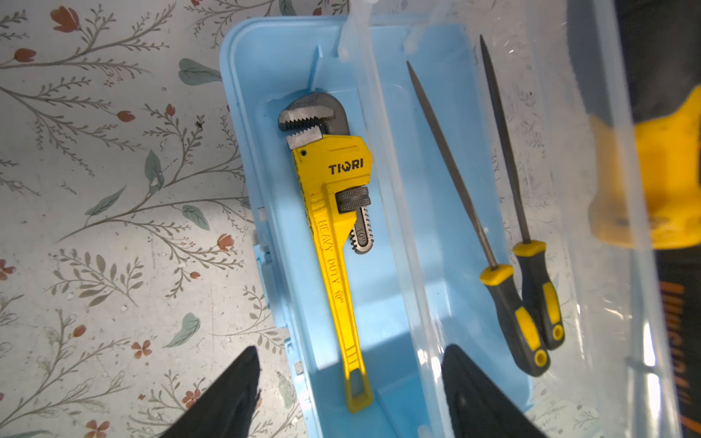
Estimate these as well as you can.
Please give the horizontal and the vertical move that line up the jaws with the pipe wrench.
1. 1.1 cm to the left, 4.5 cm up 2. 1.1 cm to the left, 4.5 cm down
1. 1.1 cm to the left, 4.5 cm up
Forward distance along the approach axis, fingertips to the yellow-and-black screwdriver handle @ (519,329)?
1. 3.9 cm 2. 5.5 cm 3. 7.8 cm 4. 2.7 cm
1. 3.9 cm
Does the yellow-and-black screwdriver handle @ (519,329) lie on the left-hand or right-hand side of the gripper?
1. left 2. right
2. right
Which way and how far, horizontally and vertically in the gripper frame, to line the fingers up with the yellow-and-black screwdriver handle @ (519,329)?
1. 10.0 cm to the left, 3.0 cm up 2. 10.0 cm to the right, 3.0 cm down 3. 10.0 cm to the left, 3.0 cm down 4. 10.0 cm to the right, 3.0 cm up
2. 10.0 cm to the right, 3.0 cm down
